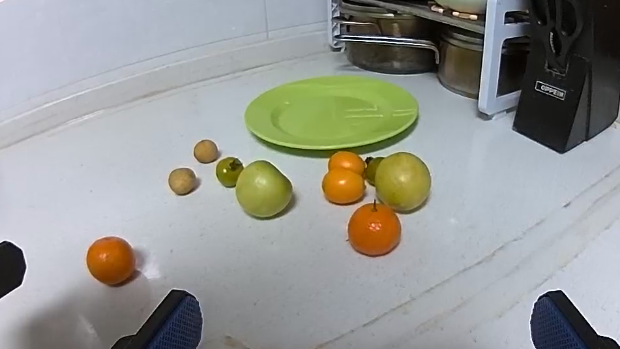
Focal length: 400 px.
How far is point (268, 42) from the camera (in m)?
0.712
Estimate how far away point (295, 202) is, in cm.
37.1
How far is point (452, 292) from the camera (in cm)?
27.8
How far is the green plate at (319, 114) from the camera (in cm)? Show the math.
Actual span ~ 21.8 cm
Edge pixels: (245, 120), (417, 106)
Apparent span = sqrt((417 - 245)**2 + (120 - 106)**2) = 173 px
Distance from the camera = focal length * actual span / apparent span = 400 * 21.8 / 173 = 50.4 cm
